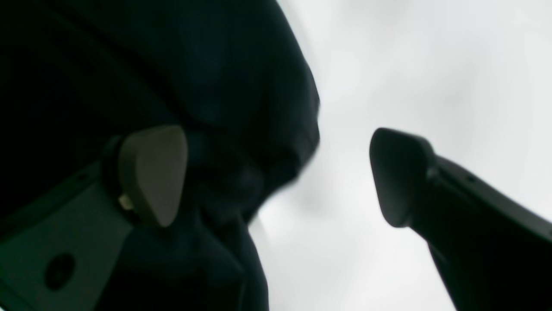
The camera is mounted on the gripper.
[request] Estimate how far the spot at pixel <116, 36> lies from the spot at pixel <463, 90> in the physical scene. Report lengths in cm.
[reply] 26 centimetres.
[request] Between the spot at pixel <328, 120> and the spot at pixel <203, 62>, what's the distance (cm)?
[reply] 10 centimetres.
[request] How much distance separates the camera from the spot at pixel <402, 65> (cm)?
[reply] 18 centimetres.
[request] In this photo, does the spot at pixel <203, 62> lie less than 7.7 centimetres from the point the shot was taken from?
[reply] No.
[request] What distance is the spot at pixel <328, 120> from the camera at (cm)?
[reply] 19 centimetres.
